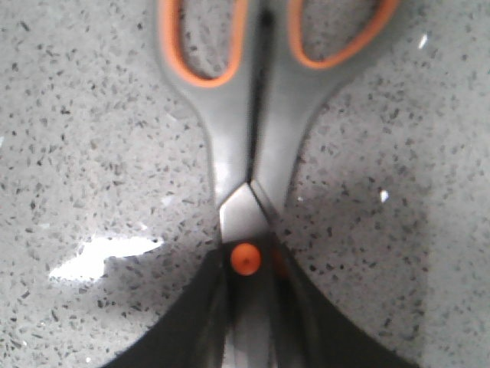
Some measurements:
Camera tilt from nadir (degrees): 4
